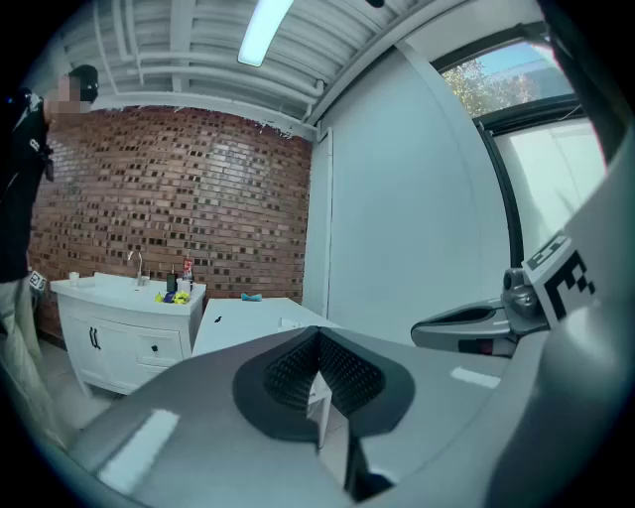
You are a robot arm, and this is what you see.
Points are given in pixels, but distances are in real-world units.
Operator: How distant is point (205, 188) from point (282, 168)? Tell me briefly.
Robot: Best guess: 73 cm.
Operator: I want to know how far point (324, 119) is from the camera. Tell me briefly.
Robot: Somewhere near 138 cm.
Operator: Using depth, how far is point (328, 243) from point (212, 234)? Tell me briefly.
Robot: About 90 cm.
